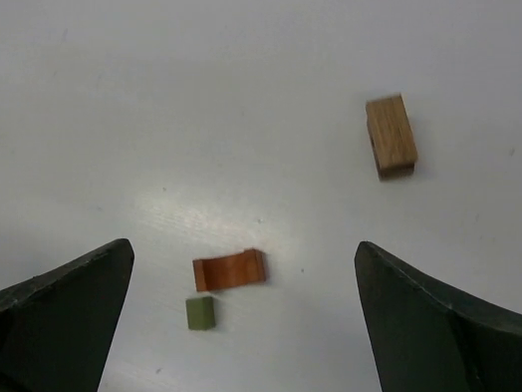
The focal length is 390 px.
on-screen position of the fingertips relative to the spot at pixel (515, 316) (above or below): above
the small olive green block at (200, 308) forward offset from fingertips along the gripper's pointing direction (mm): 75
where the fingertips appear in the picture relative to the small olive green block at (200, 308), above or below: above
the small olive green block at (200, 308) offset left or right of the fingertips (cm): left: 4.7
